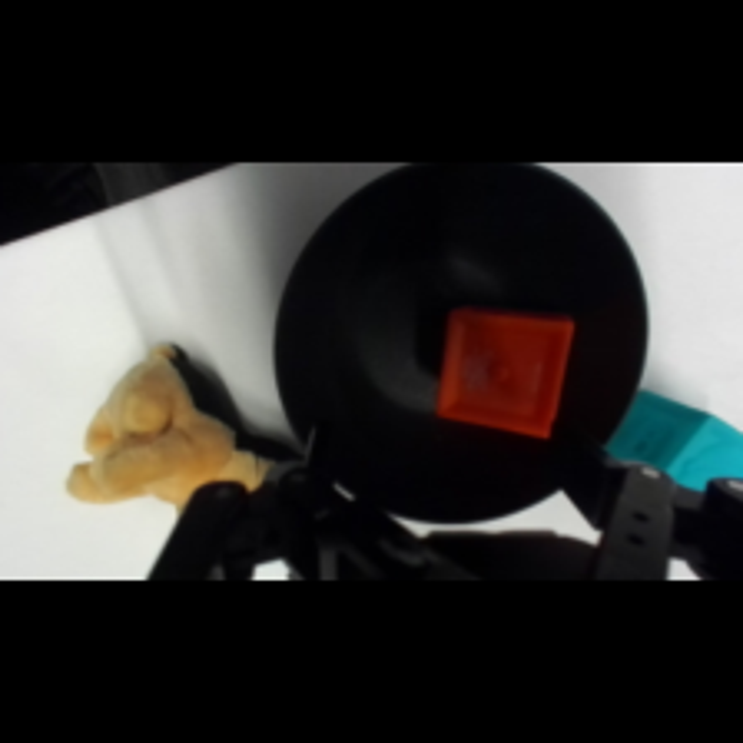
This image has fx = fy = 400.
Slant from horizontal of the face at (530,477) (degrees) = 69
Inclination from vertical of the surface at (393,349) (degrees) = 85
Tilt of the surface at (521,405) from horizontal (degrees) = 18
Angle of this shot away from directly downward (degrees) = 13
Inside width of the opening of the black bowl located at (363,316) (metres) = 0.17
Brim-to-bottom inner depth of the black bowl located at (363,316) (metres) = 0.06
